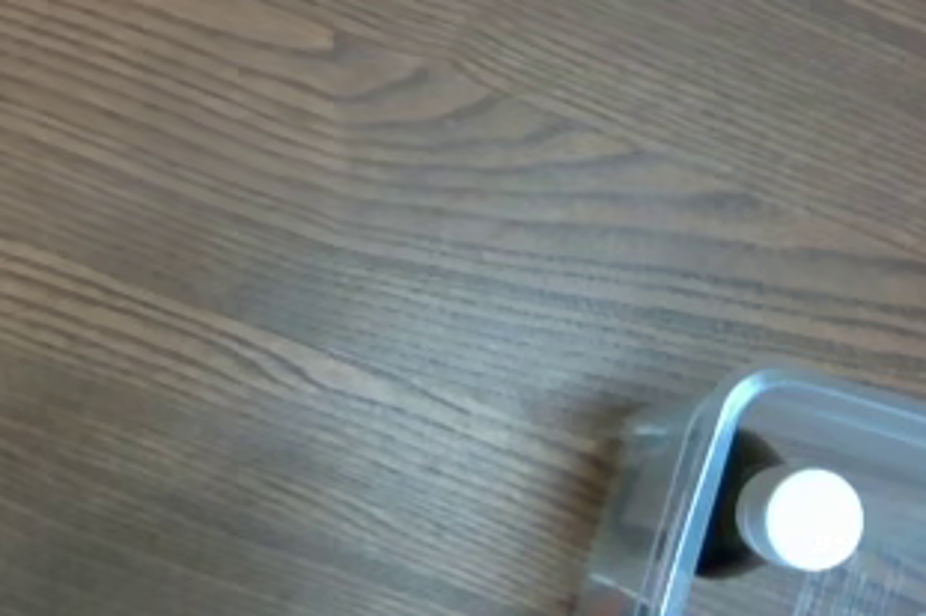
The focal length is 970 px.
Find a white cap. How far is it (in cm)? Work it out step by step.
Pixel: (799, 507)
Endpoints: (736, 517), (861, 517)
Size in the image = 861 - 736 = 125 px
Actual size ≈ 3.7 cm
Distance from the camera = focal length * actual size / size in the image = 970 * 3.7 / 125 = 28.7 cm
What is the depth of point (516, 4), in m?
0.39
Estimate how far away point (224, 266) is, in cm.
37.8
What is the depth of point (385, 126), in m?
0.38
